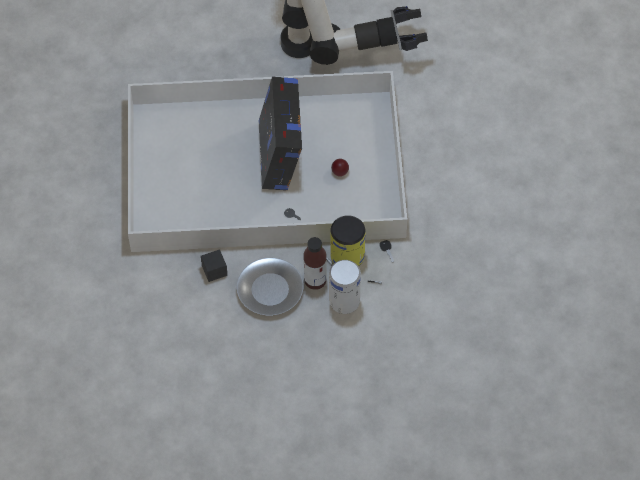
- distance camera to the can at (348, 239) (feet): 12
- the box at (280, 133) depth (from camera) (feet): 12
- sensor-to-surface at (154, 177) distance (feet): 13
